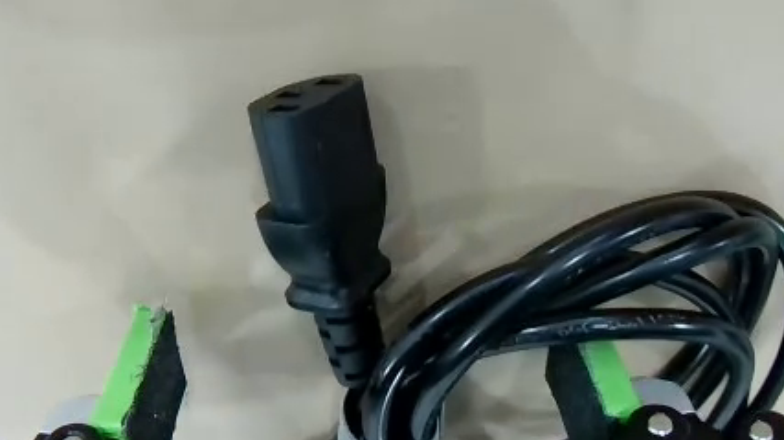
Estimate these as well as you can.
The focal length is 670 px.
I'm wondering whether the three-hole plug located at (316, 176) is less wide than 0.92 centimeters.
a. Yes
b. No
b
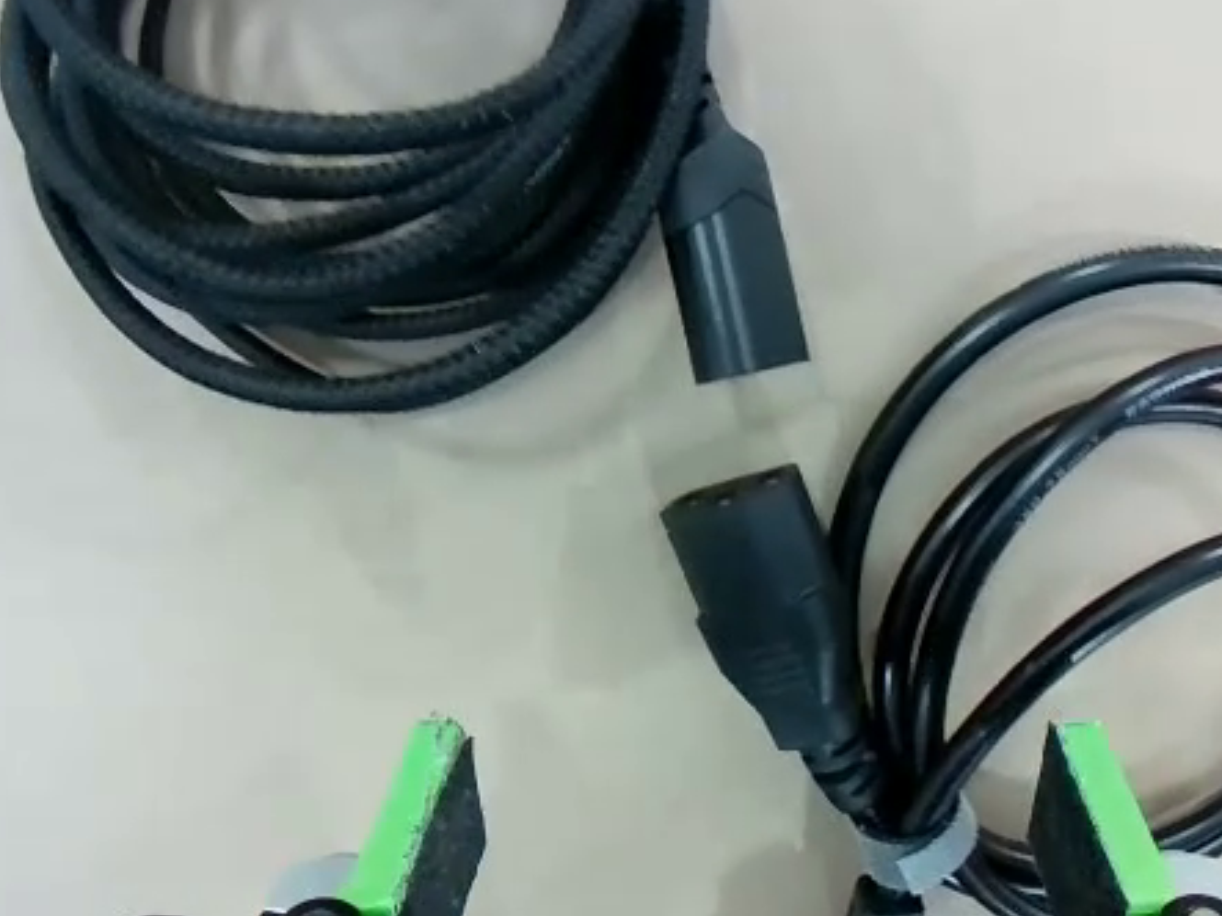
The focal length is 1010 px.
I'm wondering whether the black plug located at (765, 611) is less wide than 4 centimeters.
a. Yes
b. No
a
